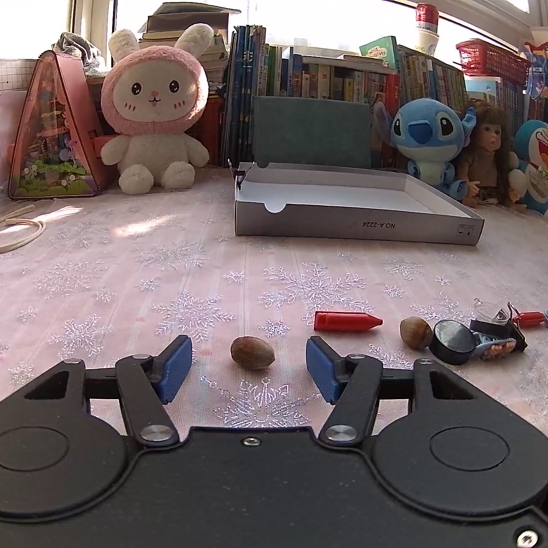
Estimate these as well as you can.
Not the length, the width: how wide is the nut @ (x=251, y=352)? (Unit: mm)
23mm or so.
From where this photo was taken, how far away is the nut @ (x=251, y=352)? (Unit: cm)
About 15.9cm.
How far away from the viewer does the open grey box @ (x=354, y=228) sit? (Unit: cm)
About 30.6cm from the camera.
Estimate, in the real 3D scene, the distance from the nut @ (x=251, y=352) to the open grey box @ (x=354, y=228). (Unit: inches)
I'd say 7.8in.
